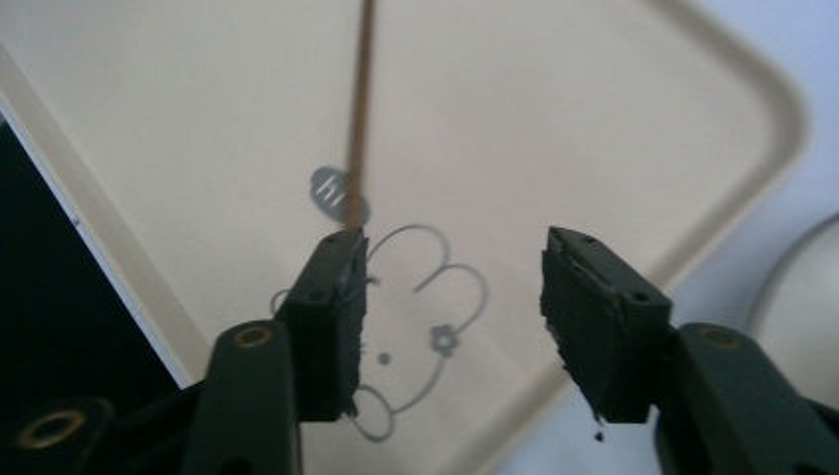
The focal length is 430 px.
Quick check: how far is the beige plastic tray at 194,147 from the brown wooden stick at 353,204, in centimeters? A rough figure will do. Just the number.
8
